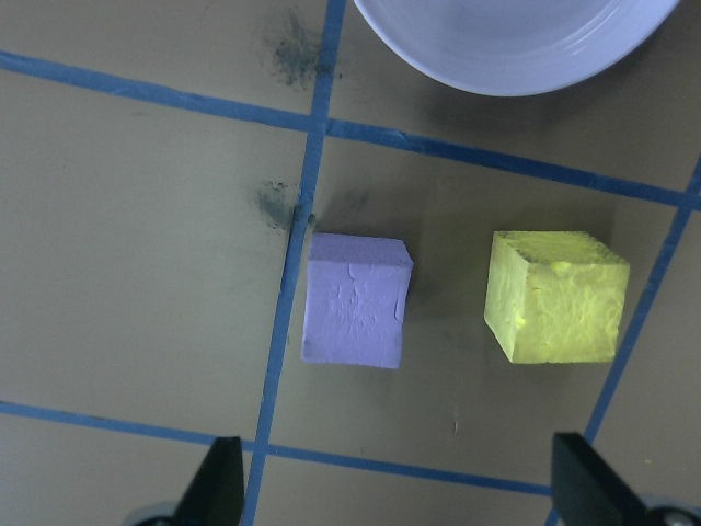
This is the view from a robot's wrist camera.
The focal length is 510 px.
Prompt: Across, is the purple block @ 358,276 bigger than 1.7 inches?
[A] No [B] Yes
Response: [B] Yes

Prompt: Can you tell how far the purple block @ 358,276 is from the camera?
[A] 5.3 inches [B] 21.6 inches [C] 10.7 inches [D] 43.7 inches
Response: [C] 10.7 inches

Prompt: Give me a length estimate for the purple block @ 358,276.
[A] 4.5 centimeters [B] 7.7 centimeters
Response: [B] 7.7 centimeters

